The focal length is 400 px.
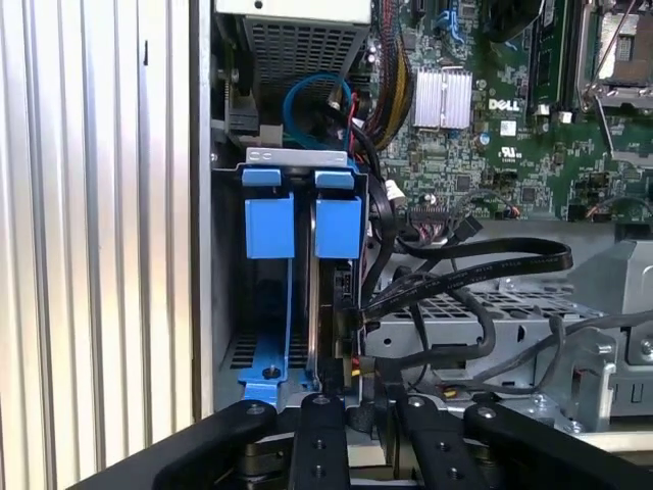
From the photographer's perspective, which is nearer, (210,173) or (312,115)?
(210,173)

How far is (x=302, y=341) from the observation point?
232mm

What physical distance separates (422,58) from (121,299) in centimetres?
30.1

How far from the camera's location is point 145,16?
30.2 centimetres

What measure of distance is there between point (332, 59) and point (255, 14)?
0.054m

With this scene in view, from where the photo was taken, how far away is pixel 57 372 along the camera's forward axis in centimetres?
31.7

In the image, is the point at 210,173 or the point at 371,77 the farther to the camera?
the point at 371,77

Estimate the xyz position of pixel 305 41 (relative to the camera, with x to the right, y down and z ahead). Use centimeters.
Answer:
(-1.0, -9.4, 18.1)

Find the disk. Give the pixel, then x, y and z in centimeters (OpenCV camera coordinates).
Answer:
(329,296), at (0.1, 2.2, 18.8)

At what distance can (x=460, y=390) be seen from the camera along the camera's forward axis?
0.795ft

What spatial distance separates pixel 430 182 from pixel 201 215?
21.2cm

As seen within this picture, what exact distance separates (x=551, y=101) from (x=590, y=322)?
168 mm

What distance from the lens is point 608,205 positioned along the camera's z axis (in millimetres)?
339

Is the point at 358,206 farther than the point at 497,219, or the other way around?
the point at 497,219

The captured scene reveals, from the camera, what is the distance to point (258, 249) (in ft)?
0.578

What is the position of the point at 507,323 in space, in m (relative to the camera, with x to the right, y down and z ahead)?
(0.116, 0.047, 0.258)

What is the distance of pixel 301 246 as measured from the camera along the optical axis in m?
0.196

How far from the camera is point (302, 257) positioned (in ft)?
0.671
